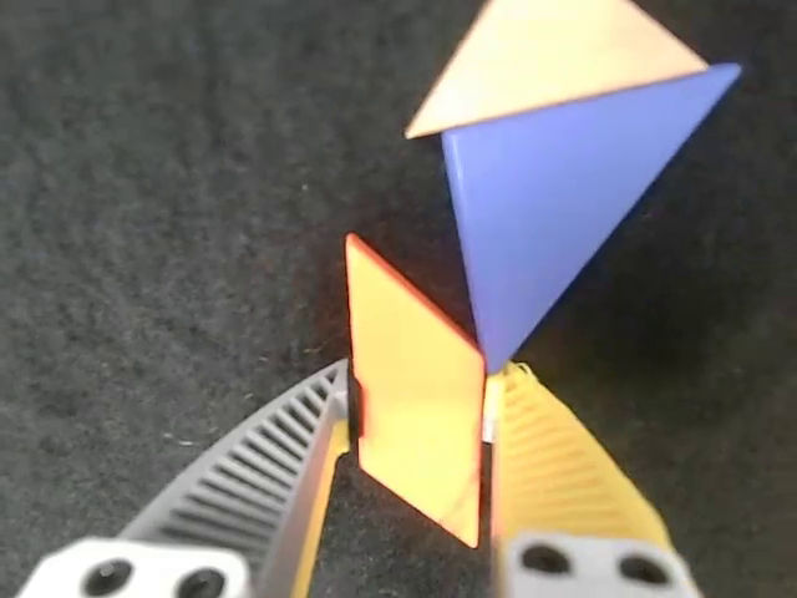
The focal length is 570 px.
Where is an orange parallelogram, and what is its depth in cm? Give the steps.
Position in the image: (416, 410)
Edge pixels: (359, 393), (485, 386)
Size in pixels = √((485 − 359)² + (393 − 386)²) = 126 px
Actual size ≈ 2.3 cm
Depth = focal length × actual size ÷ size in pixels = 570 × 2.3 ÷ 126 = 10.4 cm
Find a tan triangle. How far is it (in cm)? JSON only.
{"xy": [549, 56], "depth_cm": 8.6}
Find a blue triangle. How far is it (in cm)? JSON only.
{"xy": [562, 187], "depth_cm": 9.0}
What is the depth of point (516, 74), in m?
0.087
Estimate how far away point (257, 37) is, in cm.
8.6
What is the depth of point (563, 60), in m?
0.086
